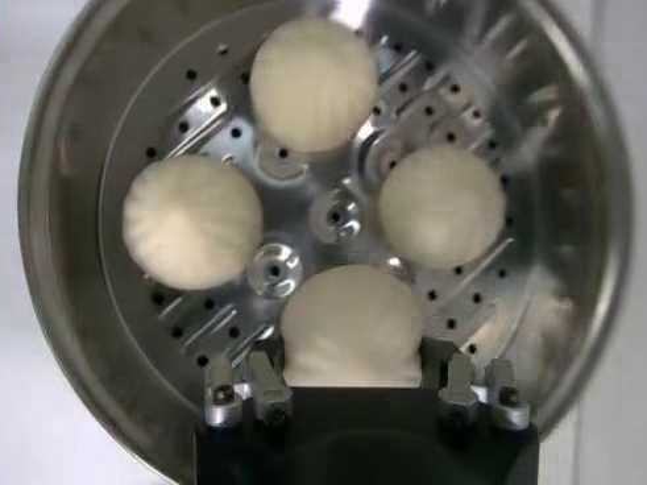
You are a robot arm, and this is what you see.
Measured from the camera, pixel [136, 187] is 9 in away.
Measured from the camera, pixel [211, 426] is 6 in away.
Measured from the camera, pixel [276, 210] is 11 in away.
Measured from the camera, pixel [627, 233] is 9 in away.
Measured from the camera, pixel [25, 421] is 15 in away.
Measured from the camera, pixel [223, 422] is 6 in away.
